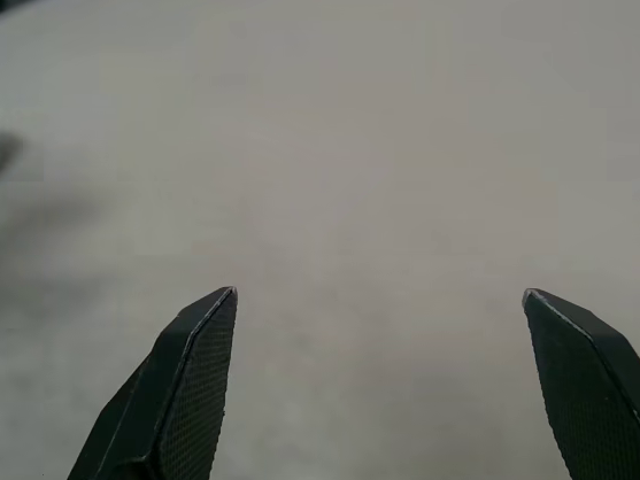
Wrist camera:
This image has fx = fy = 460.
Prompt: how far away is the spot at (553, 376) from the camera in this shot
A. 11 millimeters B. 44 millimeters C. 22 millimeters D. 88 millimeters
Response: D

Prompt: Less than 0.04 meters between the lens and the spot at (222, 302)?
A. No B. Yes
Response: A

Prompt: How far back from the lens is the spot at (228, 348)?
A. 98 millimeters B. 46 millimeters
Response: A

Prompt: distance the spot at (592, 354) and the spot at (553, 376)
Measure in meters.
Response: 0.016 meters

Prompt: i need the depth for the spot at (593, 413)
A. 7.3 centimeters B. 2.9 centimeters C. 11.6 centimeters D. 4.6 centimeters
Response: A

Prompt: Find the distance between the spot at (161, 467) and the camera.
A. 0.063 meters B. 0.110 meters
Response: A

